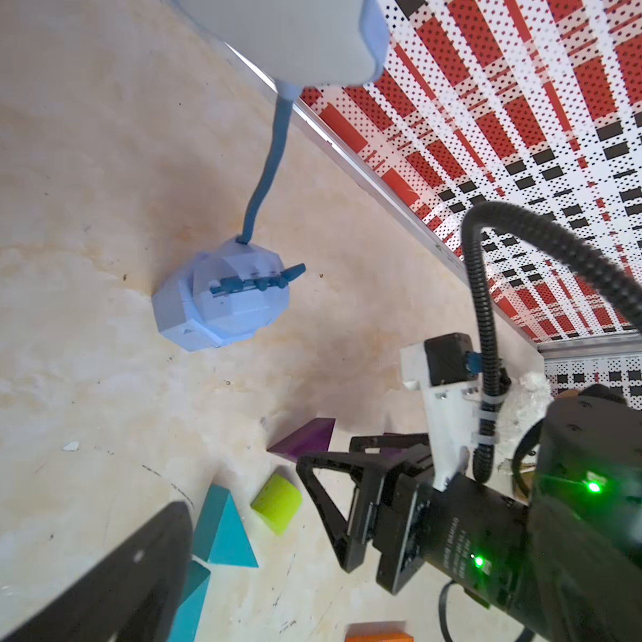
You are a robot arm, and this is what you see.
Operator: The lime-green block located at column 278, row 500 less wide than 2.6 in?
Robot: Yes.
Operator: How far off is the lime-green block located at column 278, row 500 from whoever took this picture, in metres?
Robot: It's roughly 0.287 m from the lens.
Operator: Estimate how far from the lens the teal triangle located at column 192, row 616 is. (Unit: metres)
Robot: The teal triangle located at column 192, row 616 sits about 0.219 m away.
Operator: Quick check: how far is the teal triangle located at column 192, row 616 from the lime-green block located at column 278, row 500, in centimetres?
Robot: Best guess: 8.5 cm.
